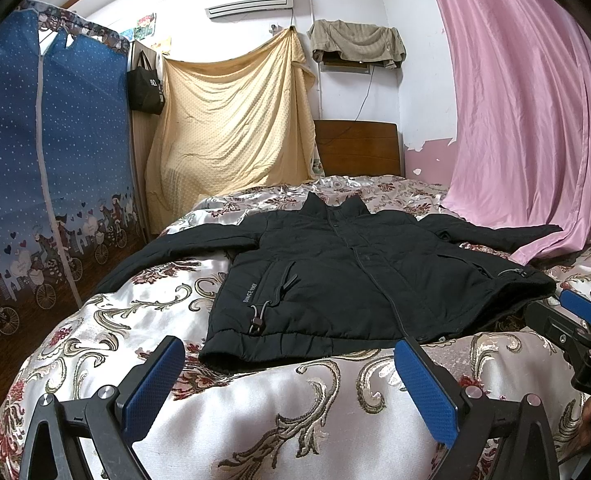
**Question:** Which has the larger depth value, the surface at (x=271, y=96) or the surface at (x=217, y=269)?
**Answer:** The surface at (x=271, y=96)

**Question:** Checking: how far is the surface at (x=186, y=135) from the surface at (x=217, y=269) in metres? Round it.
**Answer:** Approx. 1.4 metres

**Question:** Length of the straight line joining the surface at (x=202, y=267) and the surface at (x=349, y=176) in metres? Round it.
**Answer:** Approx. 1.7 metres

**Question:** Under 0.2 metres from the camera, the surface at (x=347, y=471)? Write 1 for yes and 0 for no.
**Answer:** 1

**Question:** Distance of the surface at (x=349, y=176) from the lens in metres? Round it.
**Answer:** Approx. 2.0 metres

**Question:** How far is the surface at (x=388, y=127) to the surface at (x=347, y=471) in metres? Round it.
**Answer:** Approx. 2.2 metres

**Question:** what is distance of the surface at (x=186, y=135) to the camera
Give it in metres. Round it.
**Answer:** Approx. 1.5 metres

